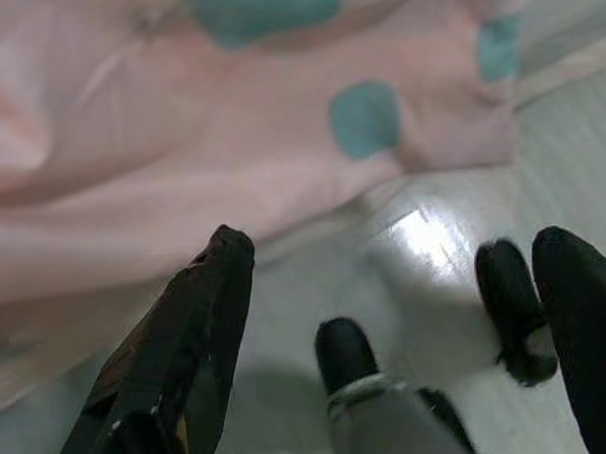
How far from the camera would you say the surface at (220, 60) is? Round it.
It's roughly 15 centimeters from the lens.
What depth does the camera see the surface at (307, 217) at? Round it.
22 centimeters or so.
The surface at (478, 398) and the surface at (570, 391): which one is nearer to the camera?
The surface at (570, 391) is the nearer one.
